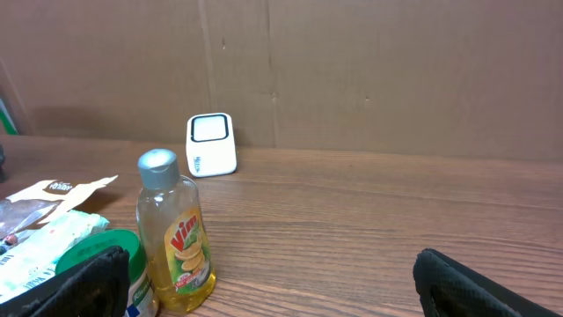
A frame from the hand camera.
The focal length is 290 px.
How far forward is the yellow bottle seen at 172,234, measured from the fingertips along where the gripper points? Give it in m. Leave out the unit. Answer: 0.125
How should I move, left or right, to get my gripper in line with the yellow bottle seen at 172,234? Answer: left
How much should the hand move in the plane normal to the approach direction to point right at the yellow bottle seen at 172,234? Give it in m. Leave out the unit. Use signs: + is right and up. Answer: [-0.093, -0.093]
